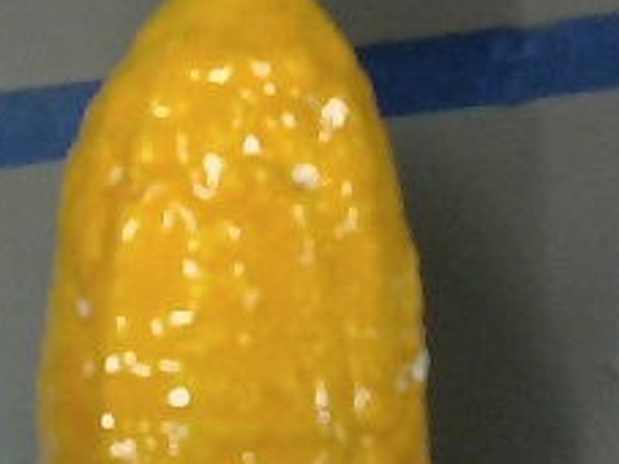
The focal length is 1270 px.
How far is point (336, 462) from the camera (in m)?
0.13
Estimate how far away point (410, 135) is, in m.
0.17
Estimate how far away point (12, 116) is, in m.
0.17
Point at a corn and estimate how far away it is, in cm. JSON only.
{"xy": [244, 448], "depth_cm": 12.7}
